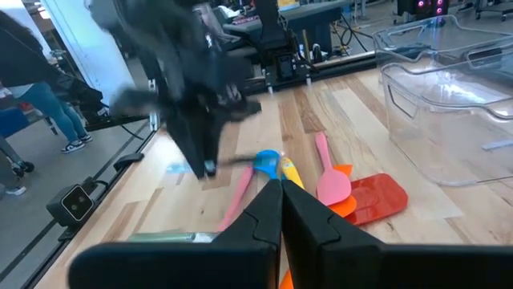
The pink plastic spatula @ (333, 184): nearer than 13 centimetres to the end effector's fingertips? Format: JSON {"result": false}
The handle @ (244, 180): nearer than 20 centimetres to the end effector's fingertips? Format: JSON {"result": false}
